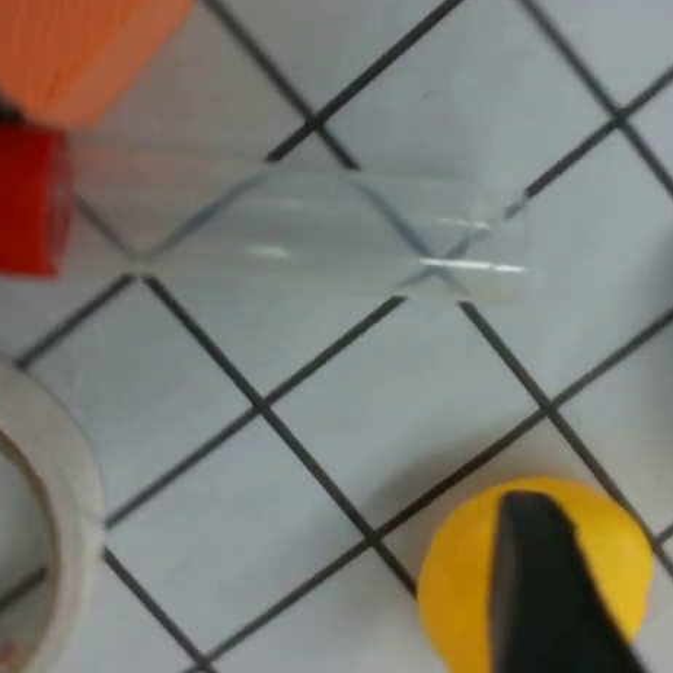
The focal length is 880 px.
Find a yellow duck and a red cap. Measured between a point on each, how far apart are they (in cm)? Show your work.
Yellow duck: pixel (461, 571), depth ≈ 17.9 cm
Red cap: pixel (10, 198), depth ≈ 16.0 cm
Offset in the image plane ≈ 11.1 cm
Depth offset = 17.9 − 16.0 = 1.9 cm
Straight-line distance = √(offset in the image plane² + depth offset²) = √(11.1² + 1.9²) = 11.3 cm
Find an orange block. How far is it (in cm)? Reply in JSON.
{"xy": [40, 34], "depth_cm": 14.9}
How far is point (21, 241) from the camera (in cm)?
16.1
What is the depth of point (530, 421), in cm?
19.7
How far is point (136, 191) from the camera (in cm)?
18.9
